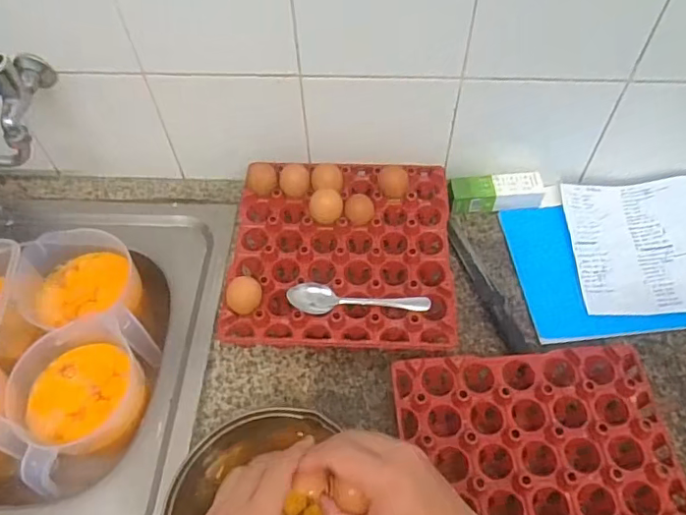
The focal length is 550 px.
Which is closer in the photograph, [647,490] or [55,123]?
[647,490]

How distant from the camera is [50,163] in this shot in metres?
0.88

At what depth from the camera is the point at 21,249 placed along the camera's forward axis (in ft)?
2.51

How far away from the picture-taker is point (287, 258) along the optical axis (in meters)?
0.74

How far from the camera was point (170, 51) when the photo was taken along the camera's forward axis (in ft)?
2.29

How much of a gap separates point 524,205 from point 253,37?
444mm

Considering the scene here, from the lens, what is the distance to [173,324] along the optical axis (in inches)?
29.78

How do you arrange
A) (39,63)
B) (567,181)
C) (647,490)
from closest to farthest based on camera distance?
(647,490), (39,63), (567,181)

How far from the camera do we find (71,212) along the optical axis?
34.16 inches

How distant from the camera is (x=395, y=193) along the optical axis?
77.4cm

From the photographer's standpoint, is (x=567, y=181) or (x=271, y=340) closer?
(x=271, y=340)

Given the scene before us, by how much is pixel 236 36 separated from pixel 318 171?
0.20 meters

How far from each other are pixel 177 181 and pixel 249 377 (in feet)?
1.18

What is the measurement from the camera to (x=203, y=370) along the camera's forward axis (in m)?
0.70

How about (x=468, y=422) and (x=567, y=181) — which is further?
(x=567, y=181)

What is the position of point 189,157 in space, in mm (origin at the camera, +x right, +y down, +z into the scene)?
(-236, -153, 851)

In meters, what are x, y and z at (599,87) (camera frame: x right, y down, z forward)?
(0.321, -0.212, 0.695)

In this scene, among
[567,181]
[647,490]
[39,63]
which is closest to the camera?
[647,490]

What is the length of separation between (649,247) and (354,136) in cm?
44.2

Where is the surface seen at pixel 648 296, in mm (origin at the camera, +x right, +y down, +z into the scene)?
(399, 51, 726)

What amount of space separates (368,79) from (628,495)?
58.0 centimetres

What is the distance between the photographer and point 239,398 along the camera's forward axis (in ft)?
2.23

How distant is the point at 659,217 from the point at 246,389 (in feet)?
2.01
